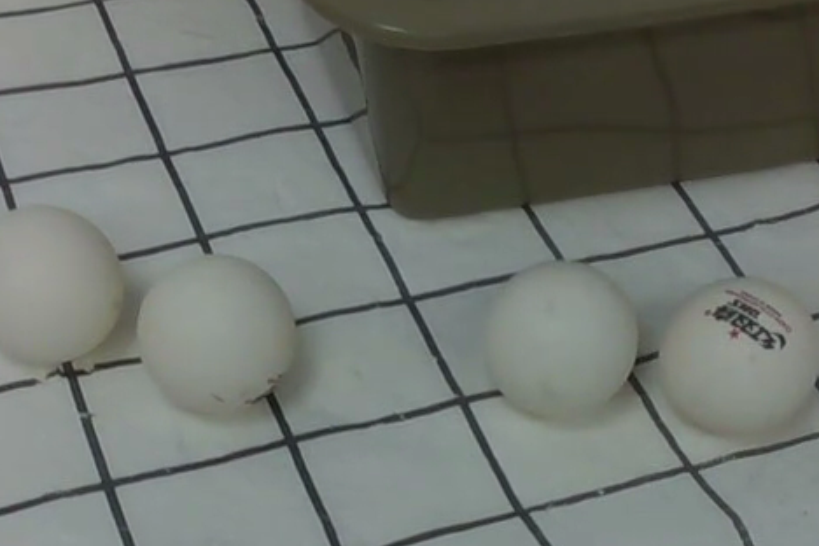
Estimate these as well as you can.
width of the plain ball @ [559, 321] in scene: 4.0 cm
